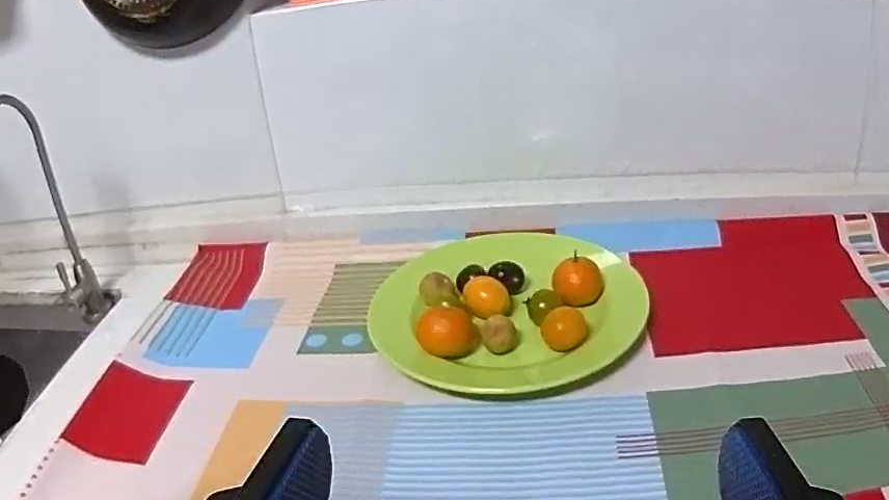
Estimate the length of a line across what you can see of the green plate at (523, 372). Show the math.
True span ≈ 21.5 cm
Opposite edges: (368, 314), (648, 314)
Span in pixels = 648 - 368 = 280 px
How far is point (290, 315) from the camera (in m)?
0.521
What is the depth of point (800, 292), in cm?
50.6
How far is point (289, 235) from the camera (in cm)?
60.9
